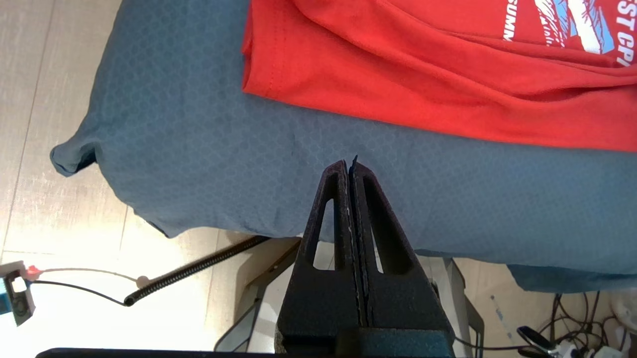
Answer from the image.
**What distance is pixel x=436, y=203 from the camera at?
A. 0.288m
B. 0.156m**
A

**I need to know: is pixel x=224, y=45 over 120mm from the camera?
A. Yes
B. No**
A

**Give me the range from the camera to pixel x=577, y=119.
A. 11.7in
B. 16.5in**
A

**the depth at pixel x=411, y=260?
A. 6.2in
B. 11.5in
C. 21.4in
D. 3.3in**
D

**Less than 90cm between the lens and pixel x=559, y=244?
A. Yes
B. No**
A

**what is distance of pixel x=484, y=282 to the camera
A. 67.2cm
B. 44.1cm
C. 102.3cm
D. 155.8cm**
C

